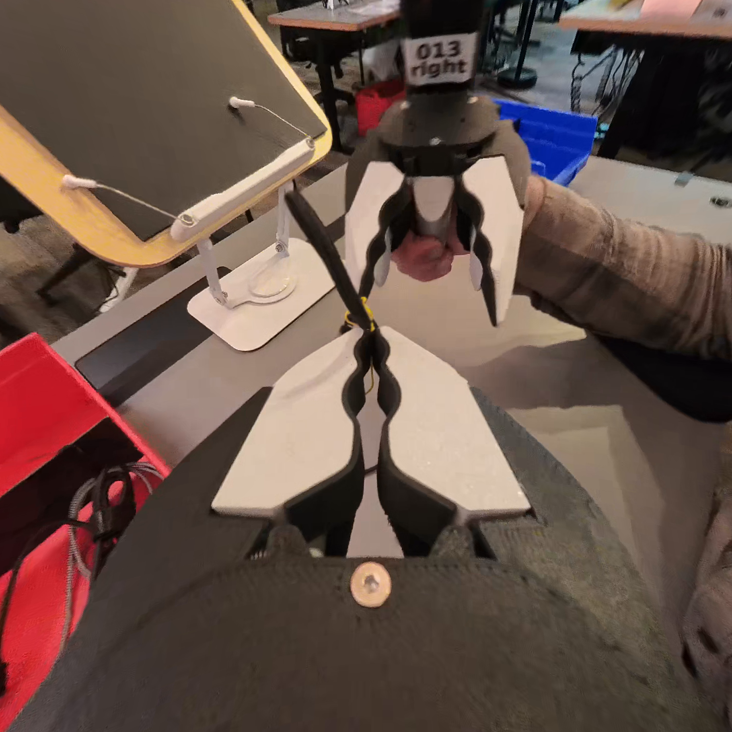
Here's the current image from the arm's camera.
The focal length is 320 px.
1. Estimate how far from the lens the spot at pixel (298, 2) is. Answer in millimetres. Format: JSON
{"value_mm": 2231}
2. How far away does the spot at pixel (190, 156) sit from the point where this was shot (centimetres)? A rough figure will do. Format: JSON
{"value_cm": 33}
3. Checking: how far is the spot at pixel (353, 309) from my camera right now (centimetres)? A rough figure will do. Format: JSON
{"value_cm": 11}
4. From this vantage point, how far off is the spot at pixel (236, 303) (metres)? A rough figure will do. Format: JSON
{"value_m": 0.49}
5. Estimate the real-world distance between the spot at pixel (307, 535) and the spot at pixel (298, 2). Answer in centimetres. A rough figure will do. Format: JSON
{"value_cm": 341}
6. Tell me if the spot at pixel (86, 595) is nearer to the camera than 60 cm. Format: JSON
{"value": true}
